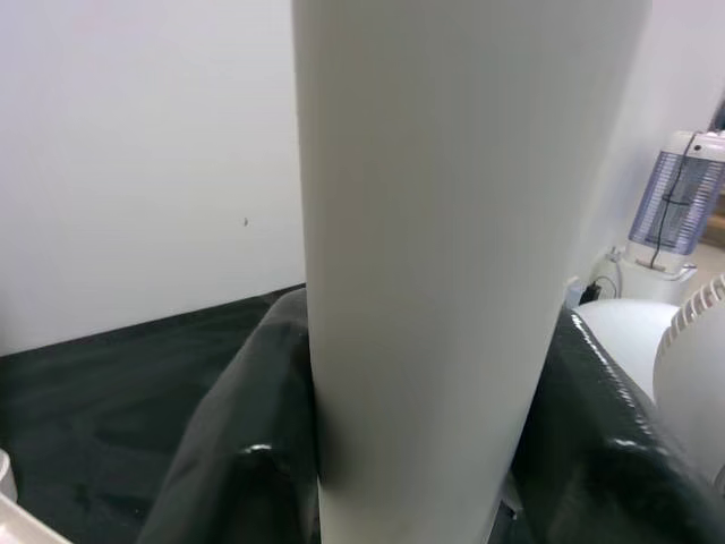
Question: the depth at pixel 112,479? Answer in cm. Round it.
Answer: 39 cm

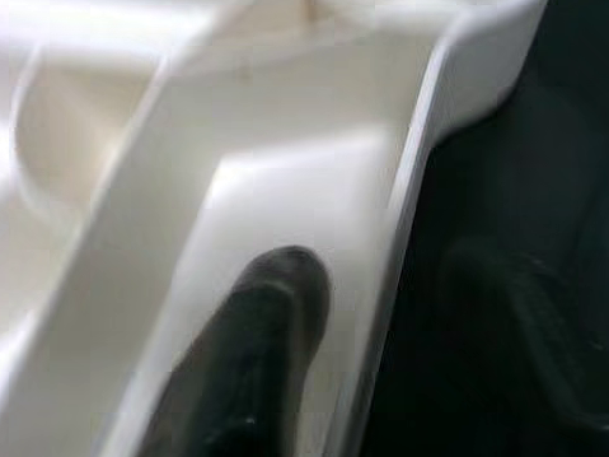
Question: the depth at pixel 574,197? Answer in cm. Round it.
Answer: 14 cm

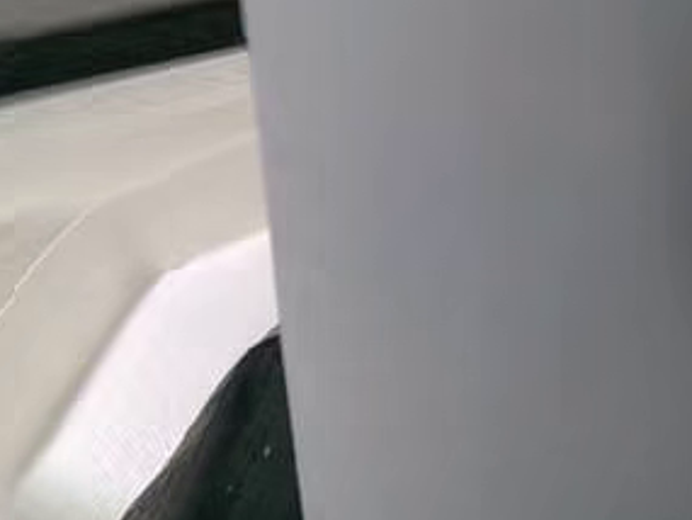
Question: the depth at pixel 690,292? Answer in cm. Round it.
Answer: 5 cm

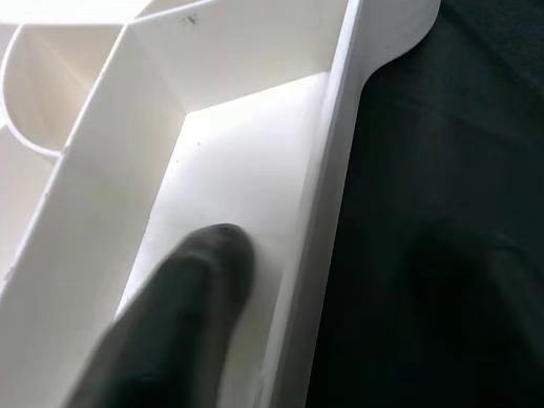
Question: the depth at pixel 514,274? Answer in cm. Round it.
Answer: 7 cm

